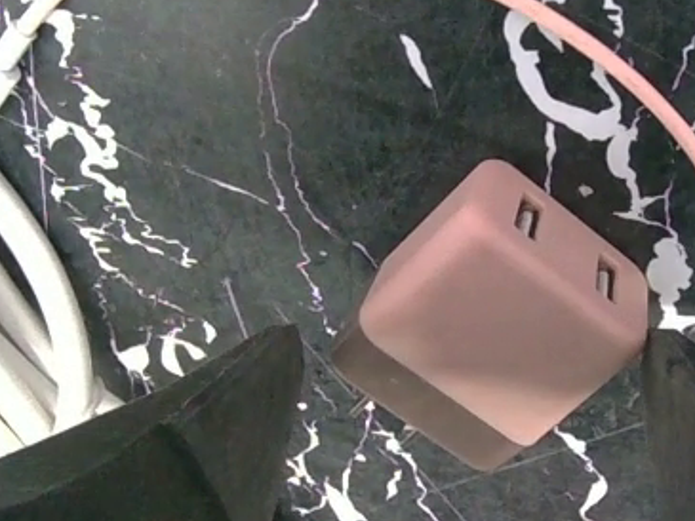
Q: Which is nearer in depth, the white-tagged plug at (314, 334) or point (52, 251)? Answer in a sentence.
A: I don't see a white-tagged plug.
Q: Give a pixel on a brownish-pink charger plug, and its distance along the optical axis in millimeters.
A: (499, 308), 130 millimeters
